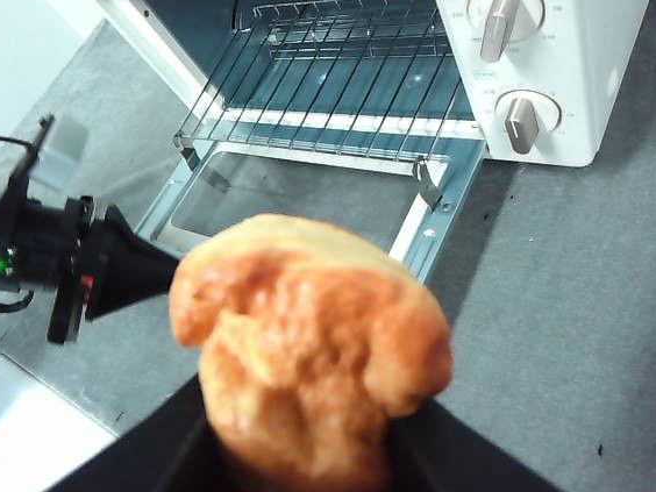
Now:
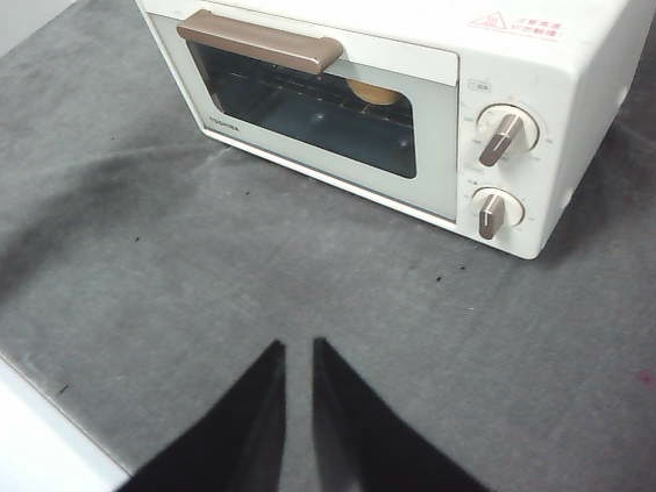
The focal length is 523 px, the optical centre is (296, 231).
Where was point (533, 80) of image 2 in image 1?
out of view
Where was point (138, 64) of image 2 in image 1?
[146, 83]
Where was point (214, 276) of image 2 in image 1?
hidden
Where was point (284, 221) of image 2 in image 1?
[307, 197]
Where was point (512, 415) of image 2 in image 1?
[603, 351]
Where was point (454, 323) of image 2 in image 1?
[512, 261]
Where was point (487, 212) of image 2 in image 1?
[514, 120]
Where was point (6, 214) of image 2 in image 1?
hidden
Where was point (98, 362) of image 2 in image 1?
[148, 382]
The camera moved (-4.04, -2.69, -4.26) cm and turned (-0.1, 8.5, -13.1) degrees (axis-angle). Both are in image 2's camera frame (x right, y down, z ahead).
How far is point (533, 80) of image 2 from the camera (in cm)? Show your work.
Match in image 1: out of view, so can't triangulate
Depth by eye ≈ 28.2 cm
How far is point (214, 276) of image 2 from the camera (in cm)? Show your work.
Match in image 1: hidden, so can't triangulate
Depth by eye ≈ 48.7 cm
